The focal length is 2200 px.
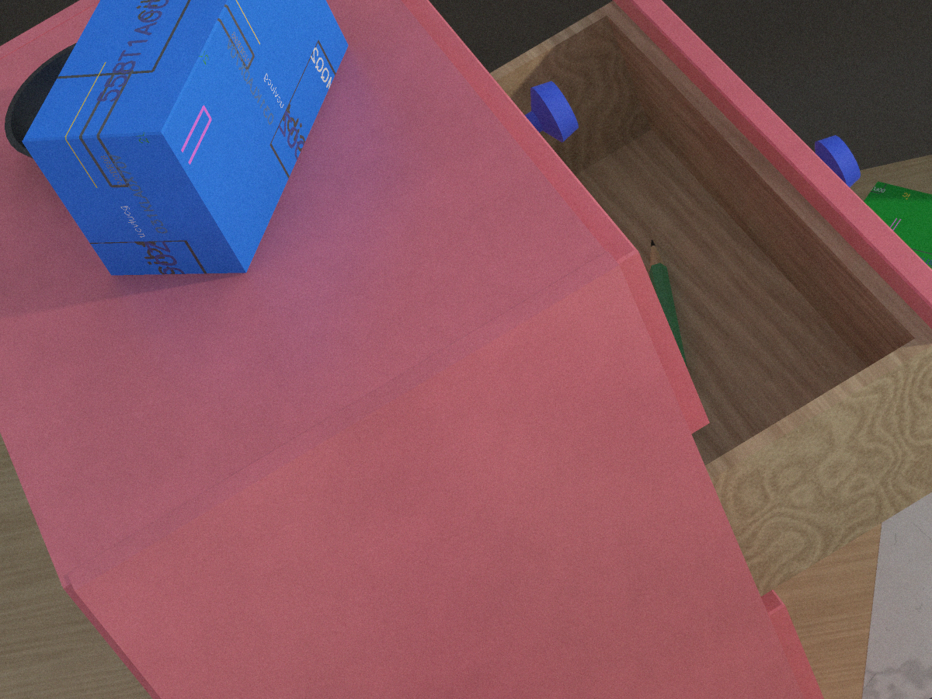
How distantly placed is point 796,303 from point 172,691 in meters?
0.40

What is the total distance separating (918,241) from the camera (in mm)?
1318

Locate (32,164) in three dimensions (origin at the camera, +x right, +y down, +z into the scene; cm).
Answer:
(-19.0, -8.1, 96.3)

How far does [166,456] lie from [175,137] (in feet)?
0.39

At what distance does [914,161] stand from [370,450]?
2.481ft

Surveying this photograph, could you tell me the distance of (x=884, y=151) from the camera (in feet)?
5.20

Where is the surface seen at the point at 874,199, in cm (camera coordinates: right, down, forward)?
(25.1, -9.3, 135.4)

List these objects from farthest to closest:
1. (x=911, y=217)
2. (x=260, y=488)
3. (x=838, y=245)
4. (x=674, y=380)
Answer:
(x=911, y=217) → (x=838, y=245) → (x=674, y=380) → (x=260, y=488)

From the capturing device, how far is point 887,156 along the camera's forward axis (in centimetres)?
158.8

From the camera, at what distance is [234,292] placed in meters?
0.86

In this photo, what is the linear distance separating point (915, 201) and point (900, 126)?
0.782 ft

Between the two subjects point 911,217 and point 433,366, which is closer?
point 433,366

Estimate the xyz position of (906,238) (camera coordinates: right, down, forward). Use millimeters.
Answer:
(265, -67, 1323)

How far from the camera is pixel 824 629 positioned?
124.4cm

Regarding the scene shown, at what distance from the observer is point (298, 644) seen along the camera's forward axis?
2.775ft

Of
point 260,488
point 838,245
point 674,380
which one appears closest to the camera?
point 260,488

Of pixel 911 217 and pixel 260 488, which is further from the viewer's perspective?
pixel 911 217

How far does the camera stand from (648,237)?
1.14 meters

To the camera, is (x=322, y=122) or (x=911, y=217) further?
(x=911, y=217)

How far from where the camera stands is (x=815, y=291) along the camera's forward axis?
1046 mm

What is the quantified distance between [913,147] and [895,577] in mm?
437

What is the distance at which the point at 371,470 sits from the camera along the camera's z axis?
2.648 ft

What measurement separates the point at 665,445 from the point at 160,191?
0.722 feet
